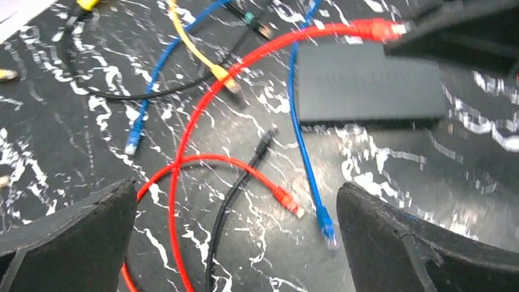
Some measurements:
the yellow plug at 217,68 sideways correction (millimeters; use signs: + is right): -26
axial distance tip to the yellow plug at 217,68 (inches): 10
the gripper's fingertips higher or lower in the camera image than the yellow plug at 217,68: lower
